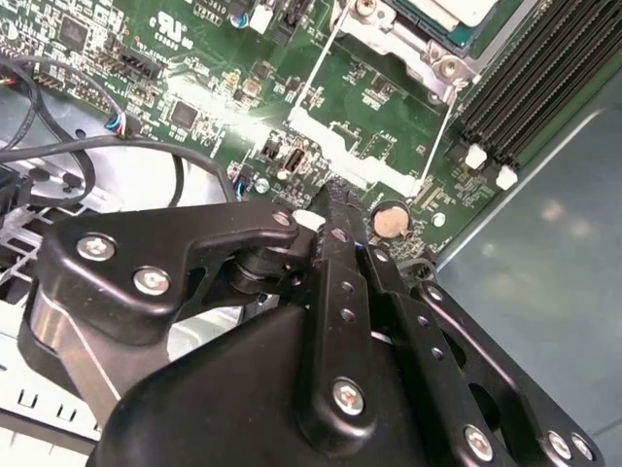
If you measured straight from the spot at pixel [385, 146] to the spot at pixel [51, 191] with a ruler, what would you get?
Answer:
19.2 centimetres
Please tell me whether the spot at pixel [58, 91] or the spot at pixel [584, 404] is farther from the camera.
Answer:
the spot at pixel [584, 404]
how far is the spot at pixel [584, 404] from the spot at pixel [607, 212] in real life
Answer:
22.4 centimetres
